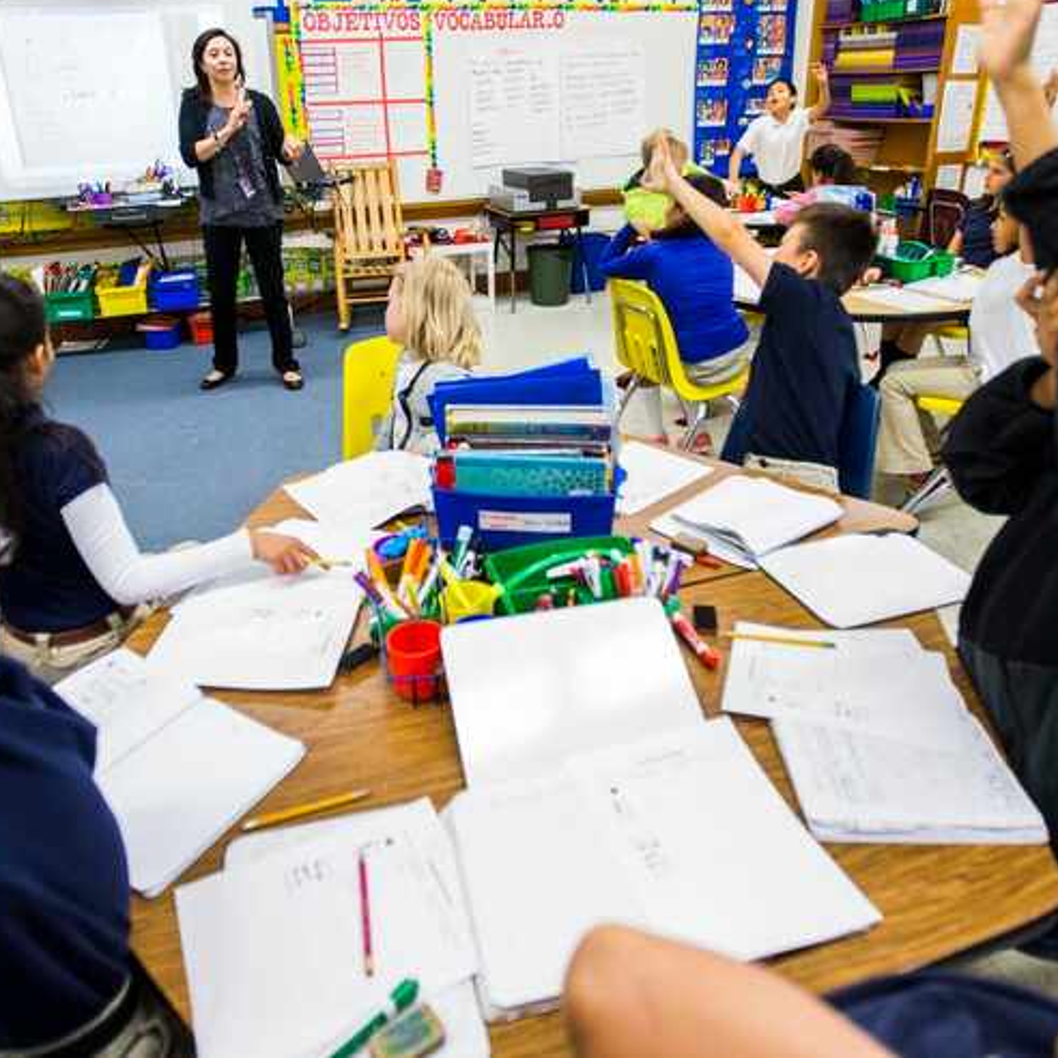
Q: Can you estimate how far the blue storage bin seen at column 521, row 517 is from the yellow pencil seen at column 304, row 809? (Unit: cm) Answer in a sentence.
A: The segment joining the yellow pencil seen at column 304, row 809 and the blue storage bin seen at column 521, row 517 has a length of 46.6 cm.
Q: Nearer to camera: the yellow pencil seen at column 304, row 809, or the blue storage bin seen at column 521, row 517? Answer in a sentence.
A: Out of the yellow pencil seen at column 304, row 809 and the blue storage bin seen at column 521, row 517, closest to the camera is the yellow pencil.
